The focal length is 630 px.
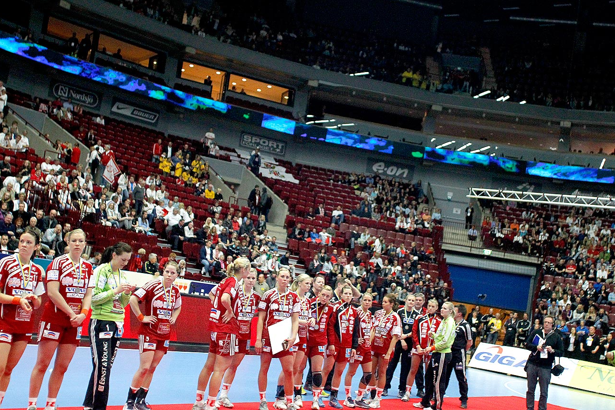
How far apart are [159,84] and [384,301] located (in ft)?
69.0

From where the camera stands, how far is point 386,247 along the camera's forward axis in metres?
25.7

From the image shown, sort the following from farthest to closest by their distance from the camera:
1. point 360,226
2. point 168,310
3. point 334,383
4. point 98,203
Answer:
point 360,226, point 98,203, point 334,383, point 168,310

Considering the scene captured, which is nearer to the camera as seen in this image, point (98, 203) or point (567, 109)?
point (98, 203)

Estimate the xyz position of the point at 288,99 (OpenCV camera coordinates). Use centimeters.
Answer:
(-100, -569, 3402)

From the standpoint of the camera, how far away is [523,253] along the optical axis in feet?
97.7

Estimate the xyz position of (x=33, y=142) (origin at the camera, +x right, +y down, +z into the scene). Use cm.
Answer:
(-958, -217, 2213)

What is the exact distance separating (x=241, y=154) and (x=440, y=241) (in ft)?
34.7

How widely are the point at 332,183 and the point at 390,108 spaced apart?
6.48 m

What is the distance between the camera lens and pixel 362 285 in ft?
73.2

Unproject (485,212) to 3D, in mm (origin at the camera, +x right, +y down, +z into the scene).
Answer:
(9274, 372, 32819)

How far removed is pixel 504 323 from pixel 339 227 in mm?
9357

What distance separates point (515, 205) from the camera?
32.8 m

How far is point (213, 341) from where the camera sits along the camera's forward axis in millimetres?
7509

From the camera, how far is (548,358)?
11056 millimetres

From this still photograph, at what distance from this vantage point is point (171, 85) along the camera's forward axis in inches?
1193

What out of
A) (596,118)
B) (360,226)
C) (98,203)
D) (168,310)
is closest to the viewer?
(168,310)

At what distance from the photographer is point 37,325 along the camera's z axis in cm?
1212

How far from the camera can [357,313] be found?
389 inches

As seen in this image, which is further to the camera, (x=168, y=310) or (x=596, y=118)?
(x=596, y=118)

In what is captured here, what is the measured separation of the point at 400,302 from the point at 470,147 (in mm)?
14349

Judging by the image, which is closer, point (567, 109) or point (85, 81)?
point (85, 81)

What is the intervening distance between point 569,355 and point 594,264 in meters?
7.98
